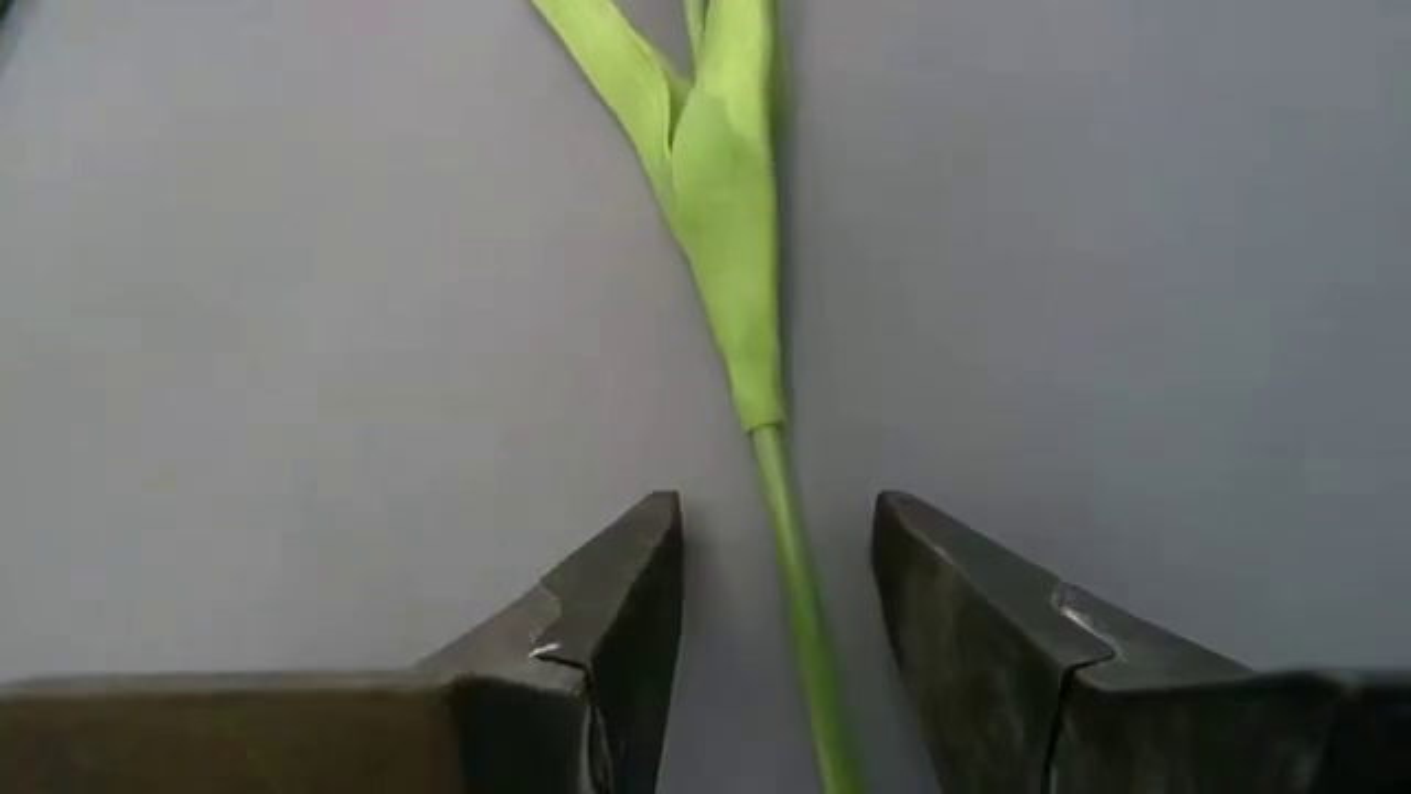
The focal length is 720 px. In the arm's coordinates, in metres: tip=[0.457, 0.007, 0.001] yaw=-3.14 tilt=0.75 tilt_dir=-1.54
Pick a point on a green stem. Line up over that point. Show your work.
Green stem: pixel (772, 459)
Spot straight below the gripper: (778, 528)
Offset right in the image ≈ 0.000 m
Offset up in the image ≈ 0.010 m
Image right, in the arm's axes = (cos(yaw), sin(yaw)) = (cos(-3.14), sin(-3.14)) = (-1.000, -0.002)
Image up, in the arm's axes = (-sin(yaw), cos(yaw)) = (0.002, -1.000)
Move = offset right × image right + offset up × image up = 0.000 × (-1.000, -0.002) + 0.010 × (0.002, -1.000) = (0.000, -0.010) m
Goal = tip + move = (0.457, 0.007) + (0.000, -0.010) = (0.457, -0.003) m
Distance to move = √(0.000² + (-0.010)²) = 0.010 m
Lined up to begin with (within 0.02 m)? 0.010 < 0.02, so yes
